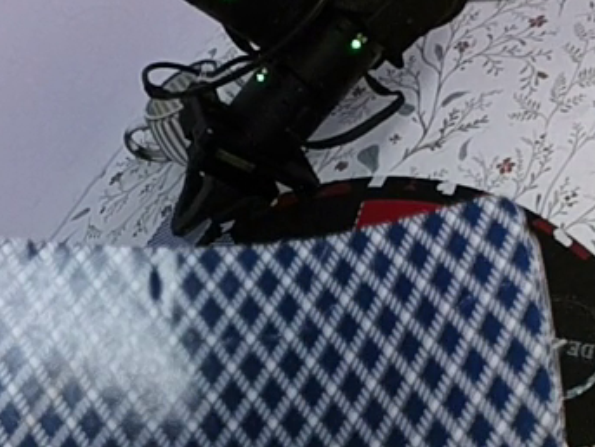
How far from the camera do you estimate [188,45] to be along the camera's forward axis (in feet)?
2.480

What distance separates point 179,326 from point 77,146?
0.644 meters

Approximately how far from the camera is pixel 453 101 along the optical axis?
0.472 metres

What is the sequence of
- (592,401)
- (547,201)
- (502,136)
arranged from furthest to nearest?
(502,136)
(547,201)
(592,401)

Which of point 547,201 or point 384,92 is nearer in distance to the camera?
point 547,201

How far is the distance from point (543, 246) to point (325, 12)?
0.192m

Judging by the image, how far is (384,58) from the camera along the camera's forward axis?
0.360 metres

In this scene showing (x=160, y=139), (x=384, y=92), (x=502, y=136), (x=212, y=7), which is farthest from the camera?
(x=160, y=139)

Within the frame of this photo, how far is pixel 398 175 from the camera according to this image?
44.2 centimetres

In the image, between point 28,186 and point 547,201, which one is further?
point 28,186

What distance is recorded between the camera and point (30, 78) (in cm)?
59.1

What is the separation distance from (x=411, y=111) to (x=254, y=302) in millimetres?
451

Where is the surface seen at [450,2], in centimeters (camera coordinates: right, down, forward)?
(8.8, -12.4, 31.1)

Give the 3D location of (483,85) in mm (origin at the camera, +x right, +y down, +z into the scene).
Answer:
(155, -114, 467)

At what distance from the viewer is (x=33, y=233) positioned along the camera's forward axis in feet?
2.021

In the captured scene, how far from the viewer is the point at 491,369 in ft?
0.173

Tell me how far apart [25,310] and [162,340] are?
0.050 feet

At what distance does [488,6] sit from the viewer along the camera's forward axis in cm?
53.7

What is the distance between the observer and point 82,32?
63.4 cm

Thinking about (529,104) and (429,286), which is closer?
(429,286)

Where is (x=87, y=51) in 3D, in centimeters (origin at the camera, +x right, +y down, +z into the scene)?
(-23.9, -20.5, 64.1)

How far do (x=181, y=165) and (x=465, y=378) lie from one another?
0.562 metres

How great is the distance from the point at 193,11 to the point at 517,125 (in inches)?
19.50
